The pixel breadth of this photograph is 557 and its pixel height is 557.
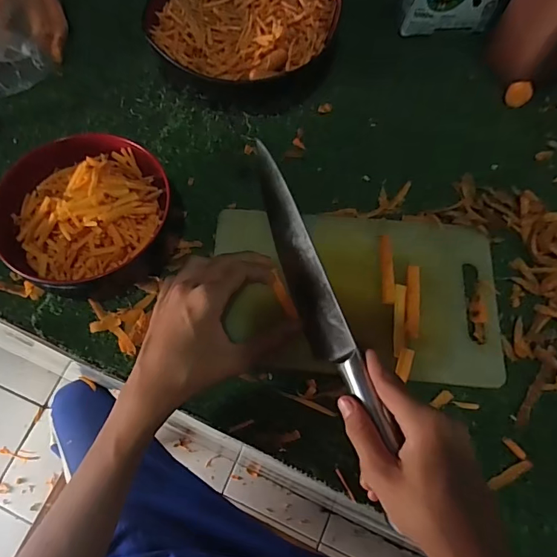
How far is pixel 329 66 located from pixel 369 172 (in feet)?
0.464

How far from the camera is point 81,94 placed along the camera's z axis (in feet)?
1.544

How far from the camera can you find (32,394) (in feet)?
4.130

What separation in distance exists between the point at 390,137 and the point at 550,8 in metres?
0.167

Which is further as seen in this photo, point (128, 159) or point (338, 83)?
point (338, 83)

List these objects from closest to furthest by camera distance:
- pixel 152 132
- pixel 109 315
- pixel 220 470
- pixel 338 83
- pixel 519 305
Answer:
pixel 109 315 < pixel 519 305 < pixel 152 132 < pixel 338 83 < pixel 220 470

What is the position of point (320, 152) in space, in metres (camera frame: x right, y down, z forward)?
(0.038, -0.122, 0.466)

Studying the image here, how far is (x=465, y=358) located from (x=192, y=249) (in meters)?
0.250

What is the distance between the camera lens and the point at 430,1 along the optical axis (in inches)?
20.24

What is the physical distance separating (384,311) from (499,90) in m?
0.289

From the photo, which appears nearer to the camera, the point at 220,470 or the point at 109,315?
the point at 109,315

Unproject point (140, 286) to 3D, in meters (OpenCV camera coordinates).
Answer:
(-0.123, 0.008, 0.375)

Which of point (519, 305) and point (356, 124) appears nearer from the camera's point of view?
point (519, 305)

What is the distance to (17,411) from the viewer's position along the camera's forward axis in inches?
48.75

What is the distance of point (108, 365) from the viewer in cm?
34.3

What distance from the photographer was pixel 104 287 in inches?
14.25

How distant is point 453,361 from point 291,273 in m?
0.150

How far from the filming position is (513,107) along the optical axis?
514mm

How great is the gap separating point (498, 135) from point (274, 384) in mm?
351

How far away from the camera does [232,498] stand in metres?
1.235

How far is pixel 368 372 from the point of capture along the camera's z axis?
0.316 meters

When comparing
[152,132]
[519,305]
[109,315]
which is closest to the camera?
[109,315]

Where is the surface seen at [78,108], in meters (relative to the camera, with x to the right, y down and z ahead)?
(-0.212, -0.177, 0.461)
